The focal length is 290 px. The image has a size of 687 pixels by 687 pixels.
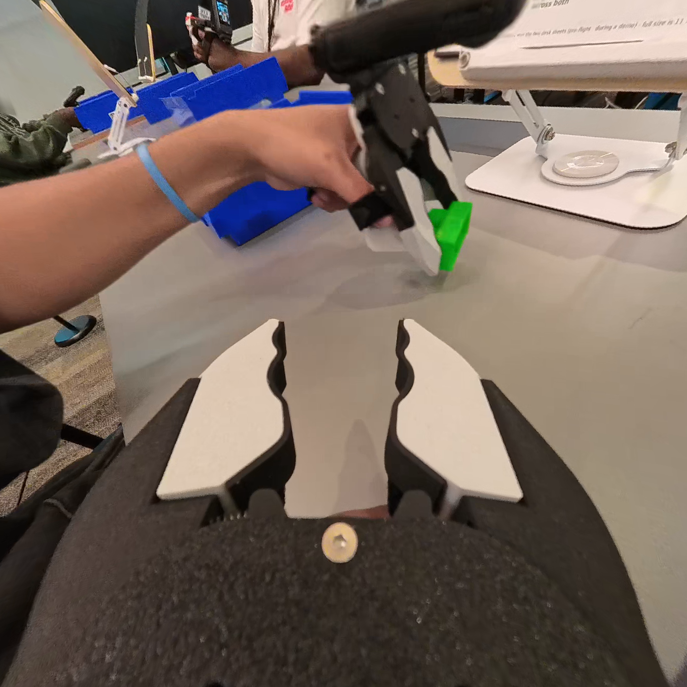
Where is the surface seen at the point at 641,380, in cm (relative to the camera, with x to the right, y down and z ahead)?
(19.8, 2.5, 19.1)

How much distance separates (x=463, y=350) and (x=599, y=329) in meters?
0.100

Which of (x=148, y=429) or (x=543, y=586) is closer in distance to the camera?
(x=543, y=586)

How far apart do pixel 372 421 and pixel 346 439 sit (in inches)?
0.92

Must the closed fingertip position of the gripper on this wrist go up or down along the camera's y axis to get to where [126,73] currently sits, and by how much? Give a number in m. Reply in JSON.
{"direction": "up", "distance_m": 2.612}

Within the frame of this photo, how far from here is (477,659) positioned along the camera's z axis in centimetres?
3.8

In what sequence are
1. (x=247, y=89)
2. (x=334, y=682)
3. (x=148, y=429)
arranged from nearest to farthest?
(x=334, y=682) < (x=148, y=429) < (x=247, y=89)

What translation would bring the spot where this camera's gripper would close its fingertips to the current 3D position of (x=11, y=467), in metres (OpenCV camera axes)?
(-0.282, 0.115, 0.102)

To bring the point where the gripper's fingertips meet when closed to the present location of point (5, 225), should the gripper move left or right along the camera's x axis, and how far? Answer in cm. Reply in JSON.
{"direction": "left", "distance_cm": 25.3}

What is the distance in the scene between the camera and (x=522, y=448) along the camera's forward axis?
0.229 feet

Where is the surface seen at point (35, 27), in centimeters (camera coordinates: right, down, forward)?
(-308.1, -316.3, 288.1)

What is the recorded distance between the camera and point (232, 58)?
2.902 feet

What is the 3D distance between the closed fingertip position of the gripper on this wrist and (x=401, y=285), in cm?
17.8

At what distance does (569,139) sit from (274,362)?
528 millimetres

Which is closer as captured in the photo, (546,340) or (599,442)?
(599,442)

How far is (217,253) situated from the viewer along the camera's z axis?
0.442 m

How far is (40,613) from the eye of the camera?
0.044 metres

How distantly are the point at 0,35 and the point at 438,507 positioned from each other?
531.0 centimetres

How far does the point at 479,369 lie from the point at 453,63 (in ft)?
1.070

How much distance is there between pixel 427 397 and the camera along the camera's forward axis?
8.4 centimetres

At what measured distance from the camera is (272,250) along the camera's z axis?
1.340 feet

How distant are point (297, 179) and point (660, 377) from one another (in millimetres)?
300

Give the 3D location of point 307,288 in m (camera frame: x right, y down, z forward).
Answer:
(-0.042, -0.064, 0.337)

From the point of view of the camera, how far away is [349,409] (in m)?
0.229

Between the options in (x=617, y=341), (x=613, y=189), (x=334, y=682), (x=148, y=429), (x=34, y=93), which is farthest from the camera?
(x=34, y=93)

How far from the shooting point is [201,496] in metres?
0.060

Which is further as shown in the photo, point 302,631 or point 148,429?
point 148,429
